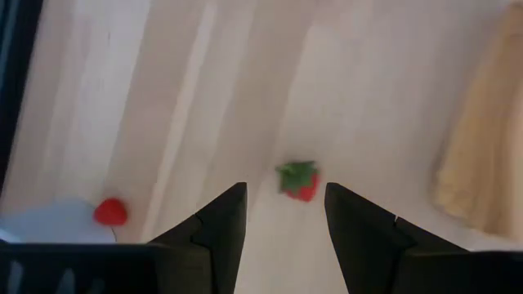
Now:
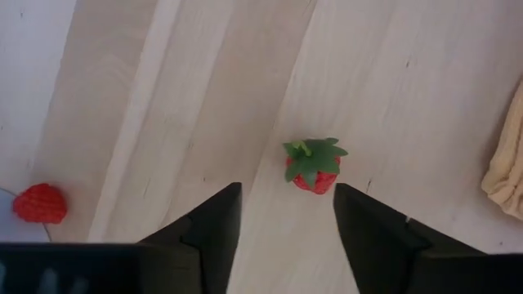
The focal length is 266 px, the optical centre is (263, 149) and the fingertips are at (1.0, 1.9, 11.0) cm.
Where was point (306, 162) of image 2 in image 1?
[294, 179]
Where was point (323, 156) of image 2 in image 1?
[305, 175]
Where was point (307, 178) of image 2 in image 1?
[296, 191]
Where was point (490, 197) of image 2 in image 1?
[437, 201]
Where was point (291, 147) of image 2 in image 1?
[282, 168]
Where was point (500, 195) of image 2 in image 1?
[444, 199]
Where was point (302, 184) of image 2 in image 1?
[293, 195]
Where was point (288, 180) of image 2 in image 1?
[282, 192]
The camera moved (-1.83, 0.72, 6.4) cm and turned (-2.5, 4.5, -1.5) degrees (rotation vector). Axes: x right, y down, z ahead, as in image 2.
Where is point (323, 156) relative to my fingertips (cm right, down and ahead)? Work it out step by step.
Same point in image 1: (305, 175)
Lens distortion: small
Corrected for the turn = (305, 175) rotated by (2.5, -4.5, 1.5) degrees = (283, 164)
Shift in x = 283 - 323 = -40 px
Pixels from centre = 283 - 263 = 20 px
Depth = (focal length × move right - pixels from centre × move ahead) / shift = (266 × (-1.83) - 20 × 6.4) / (-40) = (-486.78 - 128) / (-40) = -614.78 / (-40) = 15.4 cm
Right of the camera = (x - centre x) × depth / focal length = (323 - 263) × 15.4 / 266 = 3.5 cm
Down from the camera = (y - centre y) × depth / focal length = (156 - 149) × 15.4 / 266 = 0.4 cm
From the fingertips = (right, down, depth) - fingertips = (3.5, 0.4, 15.4) - (1.0, 1.9, 11.0) = (2.5, -1.5, 4.4) cm
Would closing now pinch that exact spot? no
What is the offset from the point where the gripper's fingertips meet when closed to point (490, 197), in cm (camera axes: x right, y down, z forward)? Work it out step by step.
Same point in image 1: (437, 201)
Lens distortion: small
Corrected for the turn = (437, 201) rotated by (2.5, -4.5, 1.5) degrees = (406, 191)
Shift in x = 406 - 490 = -84 px
Pixels from centre = 406 - 263 = 143 px
Depth = (focal length × move right - pixels from centre × move ahead) / shift = (266 × (-1.83) - 143 × 6.4) / (-84) = (-486.78 - 915.2) / (-84) = -1401.98 / (-84) = 16.7 cm
Right of the camera ≈ 14.5 cm
Down from the camera ≈ 3.0 cm
From the fingertips = (right, down, depth) - fingertips = (14.5, 3.0, 16.7) - (1.0, 1.9, 11.0) = (13.5, 1.1, 5.7) cm
Would closing now pinch that exact spot? no
